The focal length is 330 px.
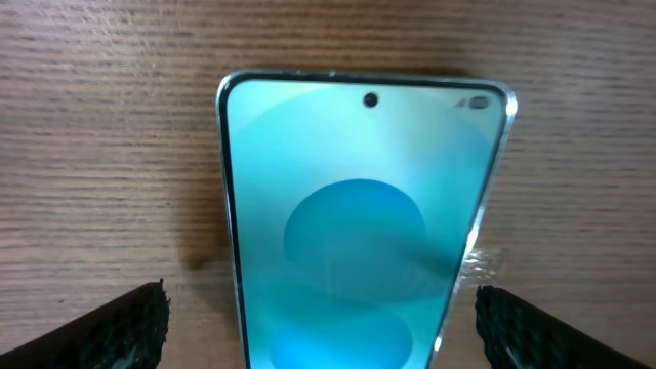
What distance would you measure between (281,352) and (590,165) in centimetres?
11.8

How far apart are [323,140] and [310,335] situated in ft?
0.219

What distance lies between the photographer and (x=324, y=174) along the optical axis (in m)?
0.087

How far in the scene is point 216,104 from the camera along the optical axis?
0.275ft

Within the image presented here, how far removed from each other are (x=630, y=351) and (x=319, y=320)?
0.155 meters

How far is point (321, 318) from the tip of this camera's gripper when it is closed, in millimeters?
15

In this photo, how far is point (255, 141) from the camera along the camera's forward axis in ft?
0.264

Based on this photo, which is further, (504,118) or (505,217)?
(505,217)

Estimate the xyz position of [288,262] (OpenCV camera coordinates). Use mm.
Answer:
(-12, 22, 96)

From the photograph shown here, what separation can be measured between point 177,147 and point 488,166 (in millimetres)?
84

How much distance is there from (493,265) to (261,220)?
0.086 meters

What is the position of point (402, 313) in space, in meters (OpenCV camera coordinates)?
(0.024, 0.042, 0.109)

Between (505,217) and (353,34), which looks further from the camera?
(505,217)

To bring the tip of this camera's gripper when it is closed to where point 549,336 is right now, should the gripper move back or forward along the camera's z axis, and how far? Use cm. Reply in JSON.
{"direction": "back", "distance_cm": 2.7}

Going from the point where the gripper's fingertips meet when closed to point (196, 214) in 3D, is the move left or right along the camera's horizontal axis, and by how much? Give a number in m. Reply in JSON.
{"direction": "left", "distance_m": 0.039}

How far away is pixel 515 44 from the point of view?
0.085m

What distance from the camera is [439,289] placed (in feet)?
0.349

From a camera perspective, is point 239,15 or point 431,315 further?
point 431,315

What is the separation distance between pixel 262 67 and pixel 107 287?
0.089m

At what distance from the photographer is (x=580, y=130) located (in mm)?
98

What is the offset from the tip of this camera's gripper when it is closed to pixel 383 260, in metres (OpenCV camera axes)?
(0.017, -0.011, 0.003)

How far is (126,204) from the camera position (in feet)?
0.314

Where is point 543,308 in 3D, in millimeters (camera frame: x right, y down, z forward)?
(87, 50, 134)

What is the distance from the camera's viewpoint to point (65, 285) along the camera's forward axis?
0.352 feet

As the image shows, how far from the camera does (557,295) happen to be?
0.131 metres
